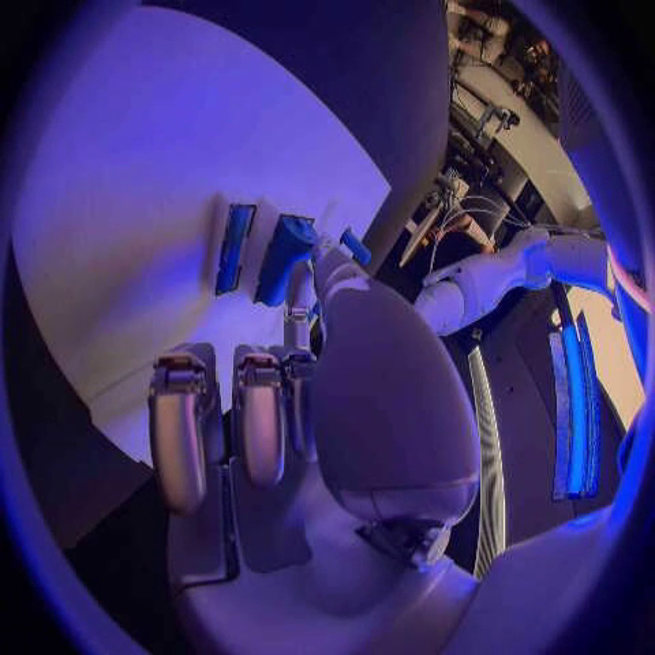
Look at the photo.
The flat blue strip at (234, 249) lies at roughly 0.110m from the camera.
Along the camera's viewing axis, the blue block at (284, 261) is 0.126m out.
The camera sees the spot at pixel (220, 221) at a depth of 0.097m.
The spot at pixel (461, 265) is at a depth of 0.366m.
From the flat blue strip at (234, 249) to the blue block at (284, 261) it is 0.036m.
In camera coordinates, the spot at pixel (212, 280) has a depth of 0.120m.
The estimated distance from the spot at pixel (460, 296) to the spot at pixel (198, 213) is 0.465m.
